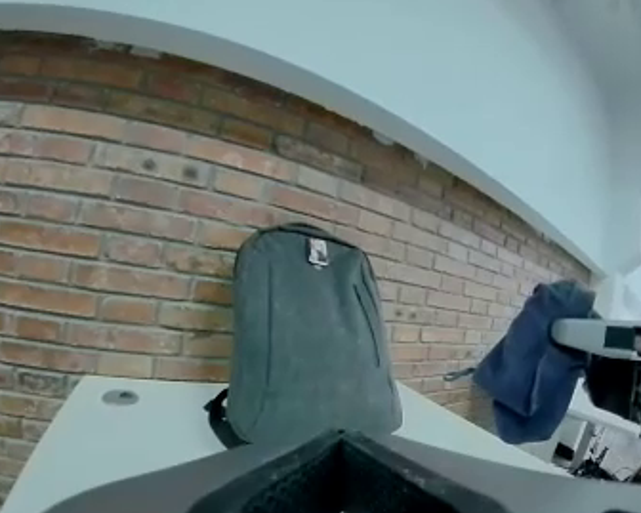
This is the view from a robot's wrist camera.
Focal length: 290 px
- How far away from the viewer does the backpack @ (308, 342) sit?
- about 41.7cm
- Straight-line distance, the cloth @ (535, 357) to the point at (195, 435)?
- about 46.7cm
- Which is the more faraway one, the point at (327, 143) or the cloth @ (535, 357)?
- the point at (327, 143)
- For the point at (348, 136) and the point at (195, 435), how much farther from the camera is the first?
- about 35.5cm
- Camera-to-point at (182, 309) range?
- about 56.1cm
- How far back from the lens is the point at (130, 184)?
- about 51.9cm
